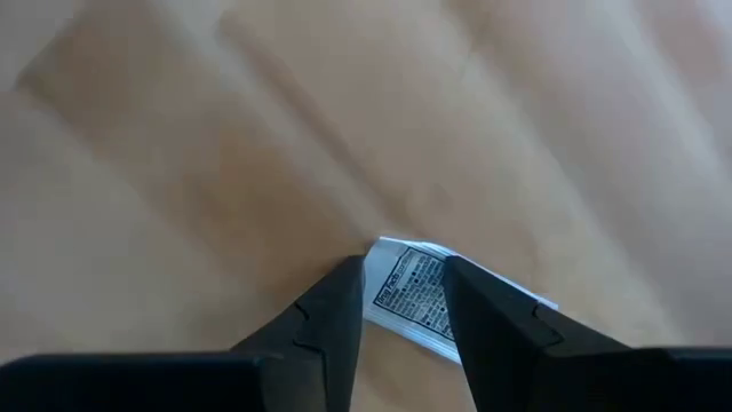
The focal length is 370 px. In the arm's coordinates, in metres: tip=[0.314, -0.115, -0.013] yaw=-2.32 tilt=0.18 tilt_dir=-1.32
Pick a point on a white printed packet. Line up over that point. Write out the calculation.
White printed packet: at (413, 291)
Going straight down, the gripper lands at: (408, 268)
Gap right in the picture: about 0.000 m
Gap up in the picture: about -0.006 m
Picture right, in the arm's axes = (cos(yaw), sin(yaw)) = (cos(-2.32), sin(-2.32)) = (-0.681, -0.732)
Picture up, in the arm's axes = (-sin(yaw), cos(yaw)) = (0.732, -0.681)
Move = gap right * picture right + gap up * picture up = 0.000 * (-0.681, -0.732) + (-0.006) * (0.732, -0.681) = (-0.004, 0.004) m
Goal = tip + move = (0.314, -0.115) + (-0.004, 0.004) = (0.310, -0.111) m
Length of the move = sqrt((-0.004)^2 + 0.004^2) = 0.006 m
Lined up to begin with (within 0.02 m)? 0.006 < 0.02, so yes
